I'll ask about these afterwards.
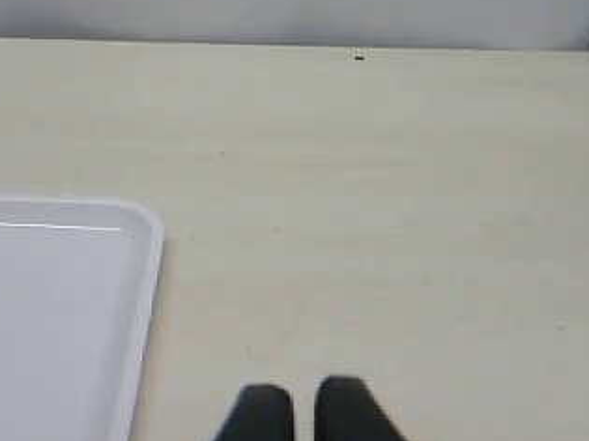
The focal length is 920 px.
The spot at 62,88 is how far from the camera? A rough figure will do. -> 60 centimetres
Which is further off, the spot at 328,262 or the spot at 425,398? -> the spot at 328,262
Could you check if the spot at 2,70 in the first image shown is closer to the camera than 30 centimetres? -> no
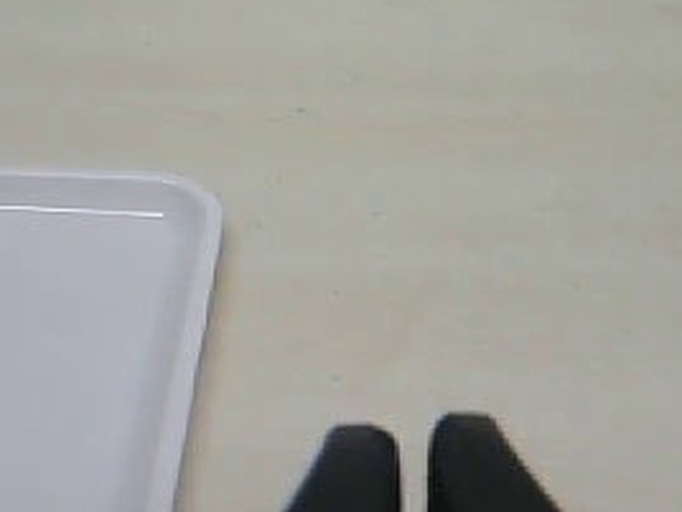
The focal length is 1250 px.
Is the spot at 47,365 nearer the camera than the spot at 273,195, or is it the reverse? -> the spot at 47,365
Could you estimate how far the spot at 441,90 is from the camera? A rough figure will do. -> 58 centimetres
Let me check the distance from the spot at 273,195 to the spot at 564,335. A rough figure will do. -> 13 centimetres
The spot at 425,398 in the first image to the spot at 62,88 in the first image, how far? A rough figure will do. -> 34 centimetres
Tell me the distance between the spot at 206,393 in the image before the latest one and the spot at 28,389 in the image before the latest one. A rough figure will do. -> 7 centimetres
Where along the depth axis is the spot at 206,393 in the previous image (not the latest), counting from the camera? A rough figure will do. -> 37 centimetres
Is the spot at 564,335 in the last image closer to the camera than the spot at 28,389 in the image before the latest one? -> no
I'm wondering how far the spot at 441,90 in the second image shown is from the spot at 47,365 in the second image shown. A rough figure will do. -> 24 centimetres
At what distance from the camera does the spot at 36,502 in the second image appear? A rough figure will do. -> 37 centimetres
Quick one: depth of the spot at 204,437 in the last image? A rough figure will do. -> 39 centimetres
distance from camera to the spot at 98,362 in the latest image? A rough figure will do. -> 42 centimetres
